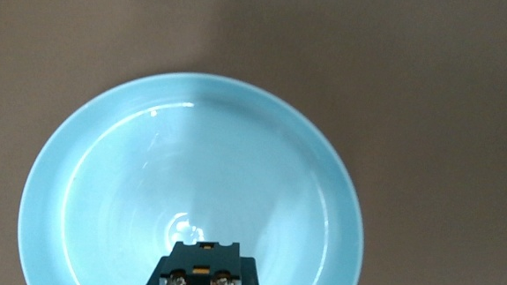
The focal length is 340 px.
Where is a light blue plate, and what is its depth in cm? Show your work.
Pixel: (188, 157)
Endpoints: (24, 192), (355, 193)
Size in pixels = √((355 − 24)² + (193 − 192)²) = 331 px
True size ≈ 17.7 cm
Distance from the camera = focal length × true size / size in pixels = 340 × 17.7 / 331 = 18.2 cm
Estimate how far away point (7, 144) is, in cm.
19.7
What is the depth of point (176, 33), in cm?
18.5
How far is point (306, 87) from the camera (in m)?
0.189
